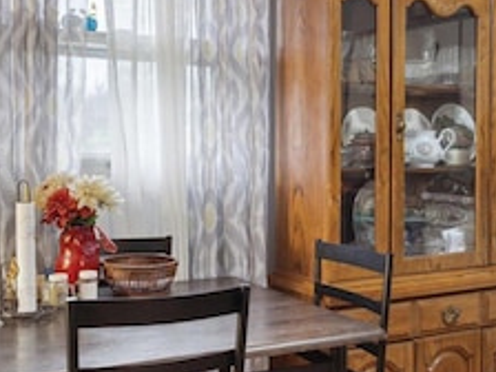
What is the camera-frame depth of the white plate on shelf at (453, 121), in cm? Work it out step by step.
Edges: (430, 122), (475, 122)
Real span parallel to the image plane ≈ 18.8 cm
Span in the image = 475 - 430 = 45 px
Focal length ≈ 680 px
Distance from the camera = focal length × real span / span in the image = 680 × 18.8 / 45 = 284.1 cm
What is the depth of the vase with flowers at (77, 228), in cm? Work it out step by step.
Edges: (72, 175), (72, 284)
Real span parallel to the image plane ≈ 34.3 cm
Span in the image = 284 - 175 = 109 px
Distance from the camera = focal length × real span / span in the image = 680 × 34.3 / 109 = 214.0 cm
